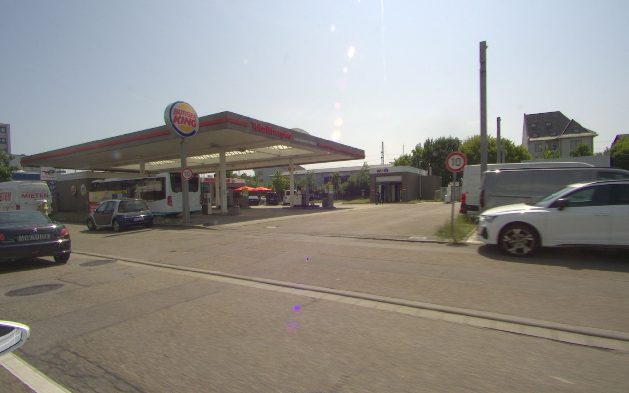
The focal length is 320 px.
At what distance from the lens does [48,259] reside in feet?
28.6

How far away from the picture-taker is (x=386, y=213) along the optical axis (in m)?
21.8

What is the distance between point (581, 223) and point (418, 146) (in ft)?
205

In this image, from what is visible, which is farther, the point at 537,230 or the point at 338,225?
the point at 338,225

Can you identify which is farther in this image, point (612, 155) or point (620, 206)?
point (612, 155)

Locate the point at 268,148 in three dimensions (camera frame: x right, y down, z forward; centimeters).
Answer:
(-423, -469, 2912)

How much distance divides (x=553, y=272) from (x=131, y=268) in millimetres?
8758

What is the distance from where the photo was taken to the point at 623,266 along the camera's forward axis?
242 inches

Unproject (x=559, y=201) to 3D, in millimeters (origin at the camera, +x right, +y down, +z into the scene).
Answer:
(5131, -14, 6762)

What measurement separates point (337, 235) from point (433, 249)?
3540 millimetres

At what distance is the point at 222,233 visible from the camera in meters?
12.6

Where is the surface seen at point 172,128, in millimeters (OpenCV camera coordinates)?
(-7274, -3644, 16439)

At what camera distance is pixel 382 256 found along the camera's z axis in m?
7.71

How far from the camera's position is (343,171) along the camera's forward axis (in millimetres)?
78445

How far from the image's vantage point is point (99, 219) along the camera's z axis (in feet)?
51.7

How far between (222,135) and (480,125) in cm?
1451

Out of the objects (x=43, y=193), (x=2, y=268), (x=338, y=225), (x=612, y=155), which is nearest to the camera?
(x=2, y=268)

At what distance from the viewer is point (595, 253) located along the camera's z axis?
7314 millimetres

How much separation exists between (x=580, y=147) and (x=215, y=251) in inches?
3519

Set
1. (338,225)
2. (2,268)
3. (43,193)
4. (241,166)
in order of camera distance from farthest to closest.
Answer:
(241,166)
(43,193)
(338,225)
(2,268)

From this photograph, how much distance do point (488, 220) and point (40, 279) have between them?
9642mm

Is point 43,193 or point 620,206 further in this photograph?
point 43,193

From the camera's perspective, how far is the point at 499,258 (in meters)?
7.04
